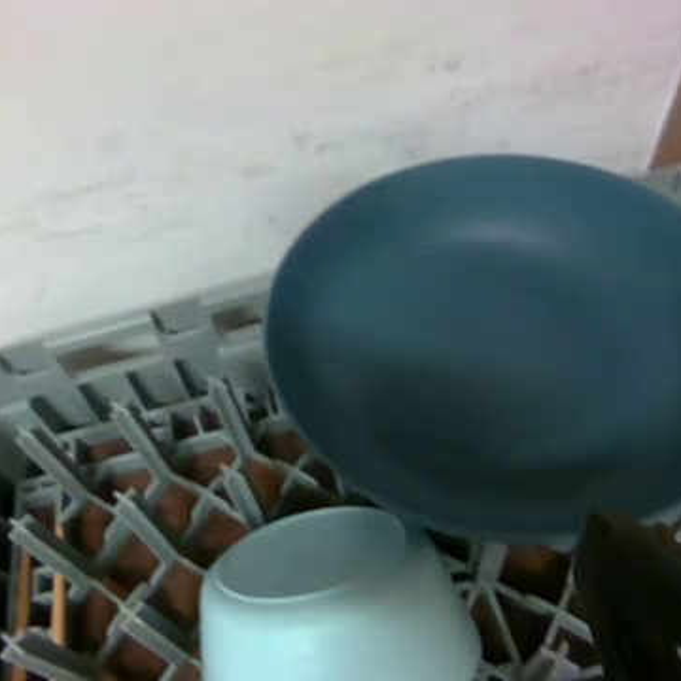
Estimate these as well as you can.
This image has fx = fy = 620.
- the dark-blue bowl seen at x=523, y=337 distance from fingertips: 24.4 cm
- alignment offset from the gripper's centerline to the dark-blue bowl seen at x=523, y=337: 12.6 cm right and 5.3 cm down
